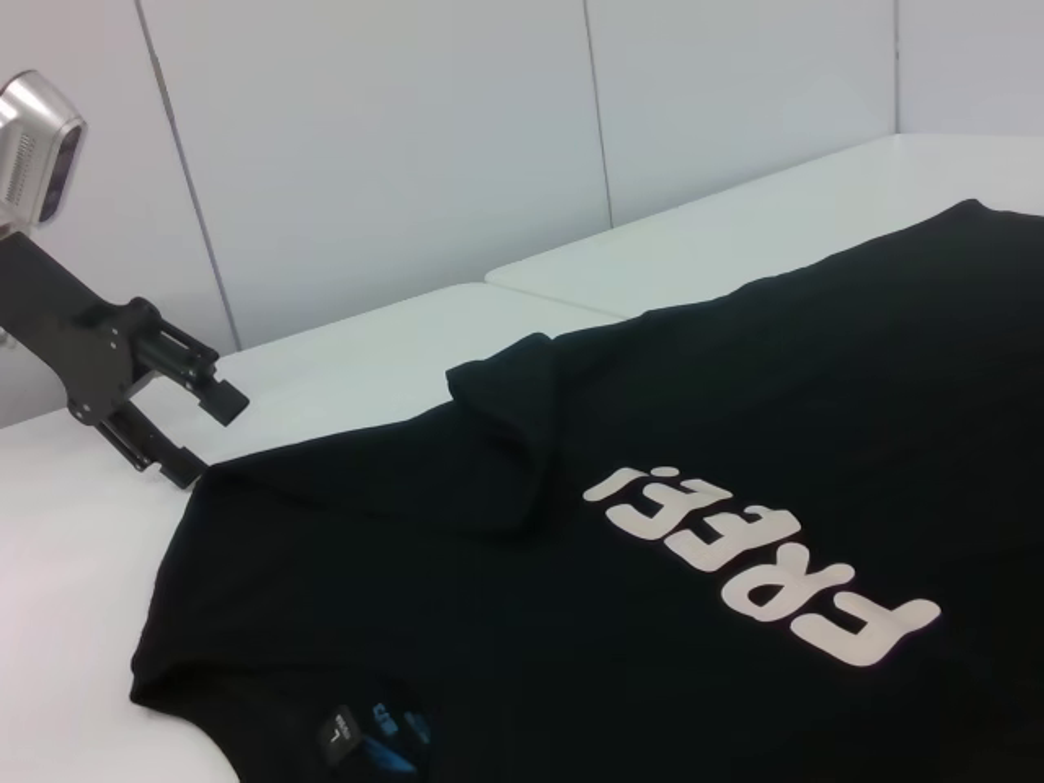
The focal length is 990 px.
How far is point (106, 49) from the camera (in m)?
0.750
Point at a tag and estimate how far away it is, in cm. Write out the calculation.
Location: (343, 734)
Endpoints: (323, 749), (355, 720)
Size in the image = sqrt((355 - 323)^2 + (749 - 720)^2) = 43 px
Real size: about 1.4 cm
Distance from the camera = focal length * real size / size in the image = 990 * 1.4 / 43 = 32.2 cm
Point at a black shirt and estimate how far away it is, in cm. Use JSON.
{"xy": [723, 539], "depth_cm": 41.6}
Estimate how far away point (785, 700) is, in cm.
32.2
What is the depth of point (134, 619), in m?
0.443
